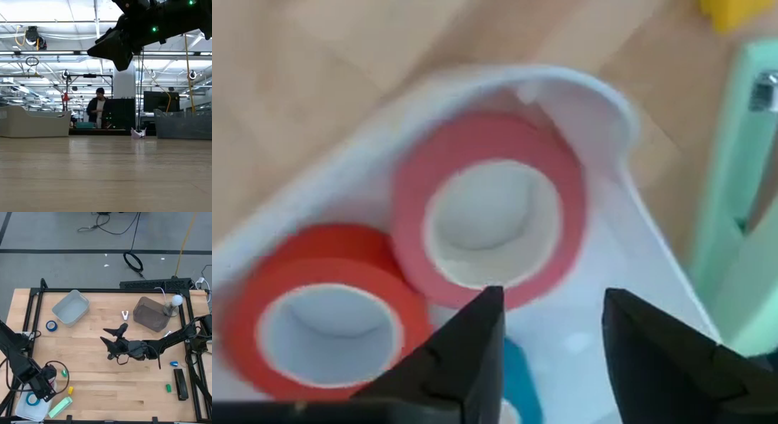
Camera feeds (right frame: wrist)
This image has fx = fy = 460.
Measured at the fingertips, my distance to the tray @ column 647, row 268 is 9 cm.
